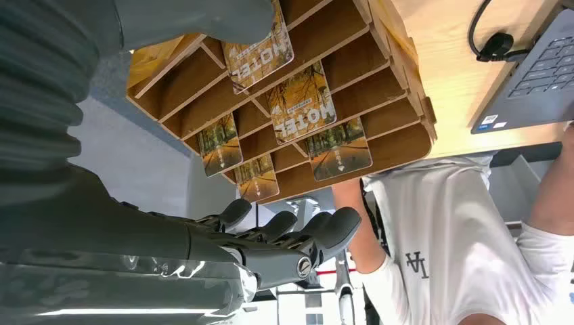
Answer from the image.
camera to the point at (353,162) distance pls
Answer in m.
0.246 meters
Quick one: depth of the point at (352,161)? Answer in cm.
24.6 centimeters
